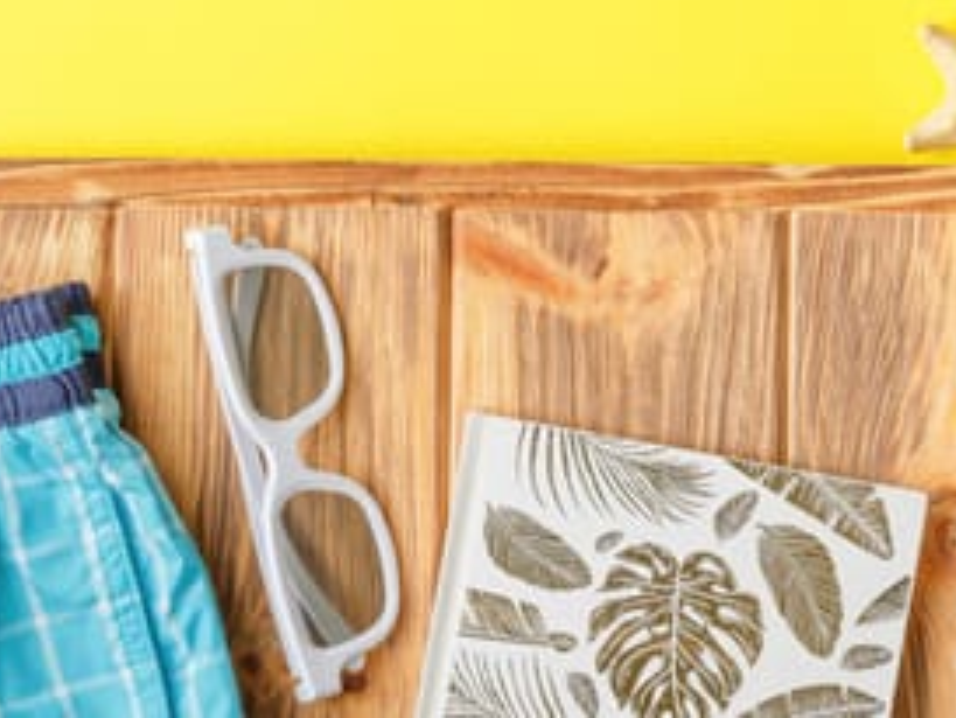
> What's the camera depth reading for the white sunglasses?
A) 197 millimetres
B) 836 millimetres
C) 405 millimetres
B
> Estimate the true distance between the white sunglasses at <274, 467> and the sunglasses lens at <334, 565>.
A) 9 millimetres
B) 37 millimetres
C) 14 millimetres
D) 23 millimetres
B
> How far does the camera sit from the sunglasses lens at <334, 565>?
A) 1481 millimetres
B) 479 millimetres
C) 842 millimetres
C
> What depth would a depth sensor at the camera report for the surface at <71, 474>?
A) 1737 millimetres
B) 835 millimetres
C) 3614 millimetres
B
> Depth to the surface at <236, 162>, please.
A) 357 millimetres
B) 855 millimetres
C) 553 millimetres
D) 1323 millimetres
B
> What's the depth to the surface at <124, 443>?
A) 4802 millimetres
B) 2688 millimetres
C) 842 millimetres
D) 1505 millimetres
C
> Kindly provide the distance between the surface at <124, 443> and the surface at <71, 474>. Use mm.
19 millimetres.
